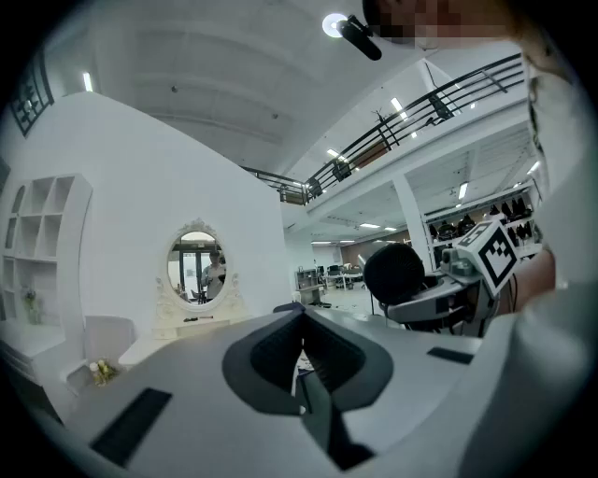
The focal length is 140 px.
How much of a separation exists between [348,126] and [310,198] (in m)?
2.401

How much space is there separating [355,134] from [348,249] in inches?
174.28

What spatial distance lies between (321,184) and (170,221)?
3509 millimetres

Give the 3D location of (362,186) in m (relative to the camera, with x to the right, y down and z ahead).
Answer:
(1.204, -0.998, 2.506)

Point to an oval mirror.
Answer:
(196,264)

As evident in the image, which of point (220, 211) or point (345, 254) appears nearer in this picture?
point (220, 211)

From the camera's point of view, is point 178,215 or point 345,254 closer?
point 178,215

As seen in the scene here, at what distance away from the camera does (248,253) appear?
115.8 centimetres

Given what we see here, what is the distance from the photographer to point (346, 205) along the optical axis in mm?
3122

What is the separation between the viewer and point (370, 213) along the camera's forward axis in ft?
13.221

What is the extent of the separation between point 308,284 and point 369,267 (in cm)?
456.3

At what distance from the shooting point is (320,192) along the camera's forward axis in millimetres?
3740

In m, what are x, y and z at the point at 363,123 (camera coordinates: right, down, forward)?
(1.764, -3.188, 3.101)

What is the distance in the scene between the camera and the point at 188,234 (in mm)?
921

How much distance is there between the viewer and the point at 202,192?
1.017m

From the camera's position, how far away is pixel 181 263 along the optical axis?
2.820 ft

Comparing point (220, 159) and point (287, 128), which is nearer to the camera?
point (220, 159)

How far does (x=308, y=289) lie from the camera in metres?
4.248
